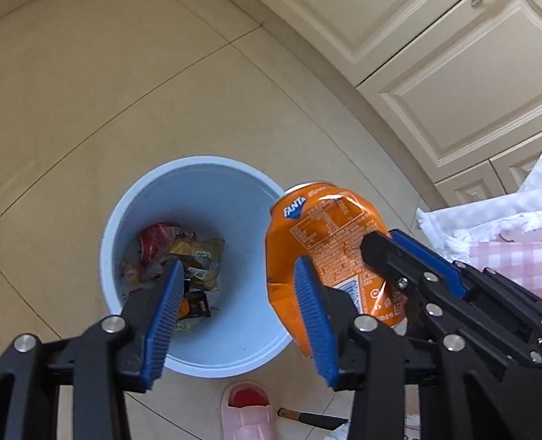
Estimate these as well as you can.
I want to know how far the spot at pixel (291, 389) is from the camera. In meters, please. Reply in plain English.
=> The spot at pixel (291, 389) is at a depth of 0.61m.
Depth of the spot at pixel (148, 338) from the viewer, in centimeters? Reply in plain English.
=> The spot at pixel (148, 338) lies at roughly 7cm from the camera.
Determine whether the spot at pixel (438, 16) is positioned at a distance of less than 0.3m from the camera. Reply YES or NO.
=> NO
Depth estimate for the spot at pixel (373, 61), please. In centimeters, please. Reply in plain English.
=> From the viewpoint of this photo, the spot at pixel (373, 61) is 75cm away.
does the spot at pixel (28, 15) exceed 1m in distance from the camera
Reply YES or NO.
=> NO
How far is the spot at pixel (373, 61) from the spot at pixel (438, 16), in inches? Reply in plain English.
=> The distance from the spot at pixel (373, 61) to the spot at pixel (438, 16) is 10in.
